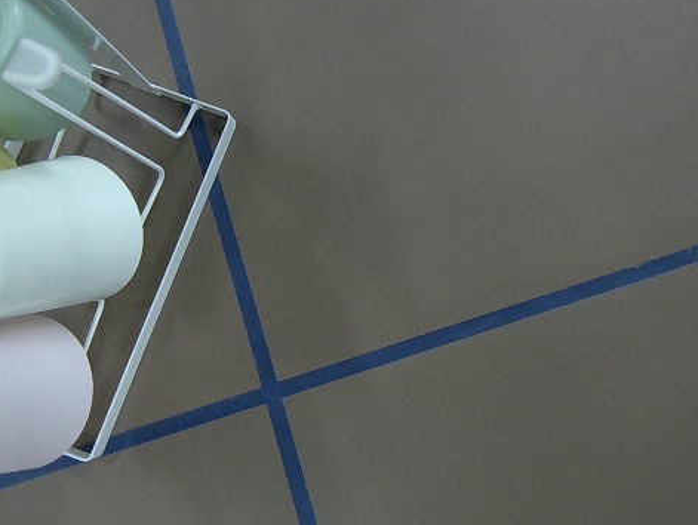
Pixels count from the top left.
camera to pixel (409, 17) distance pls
44.5 centimeters
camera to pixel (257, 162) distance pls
44.4 centimeters
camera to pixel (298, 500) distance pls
41.6 centimeters
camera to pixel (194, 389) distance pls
43.1 centimeters
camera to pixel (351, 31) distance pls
44.8 centimeters
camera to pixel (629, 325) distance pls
40.6 centimeters
